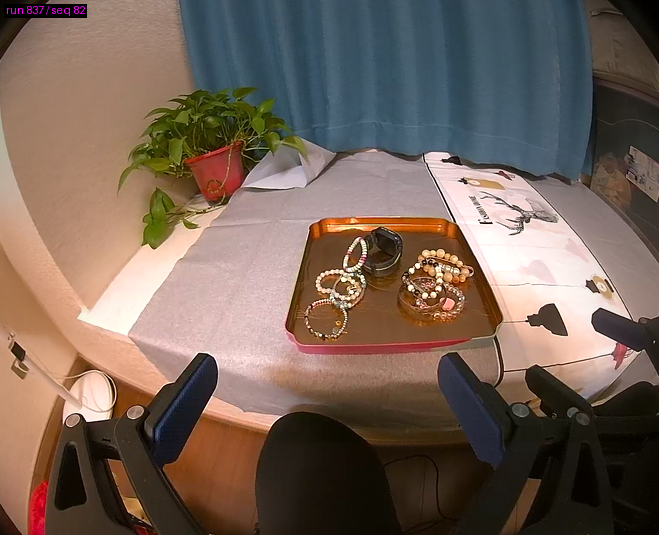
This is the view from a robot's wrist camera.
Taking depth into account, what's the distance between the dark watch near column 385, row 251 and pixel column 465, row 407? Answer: 12.2 inches
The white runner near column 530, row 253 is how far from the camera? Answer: 14.0 inches
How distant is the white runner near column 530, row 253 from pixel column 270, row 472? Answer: 19.2 inches
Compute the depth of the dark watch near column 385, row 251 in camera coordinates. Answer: 14.8 inches
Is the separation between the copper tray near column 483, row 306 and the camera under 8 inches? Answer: no
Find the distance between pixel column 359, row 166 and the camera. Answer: 27.9 inches
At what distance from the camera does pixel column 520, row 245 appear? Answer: 14.7 inches
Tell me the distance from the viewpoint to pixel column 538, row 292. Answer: 11.4 inches
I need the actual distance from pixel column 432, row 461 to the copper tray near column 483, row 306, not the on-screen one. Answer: 21.5 inches
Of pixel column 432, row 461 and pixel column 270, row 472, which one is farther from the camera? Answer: pixel column 432, row 461
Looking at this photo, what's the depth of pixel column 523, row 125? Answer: 20.4 inches
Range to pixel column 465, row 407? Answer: 3.0 inches
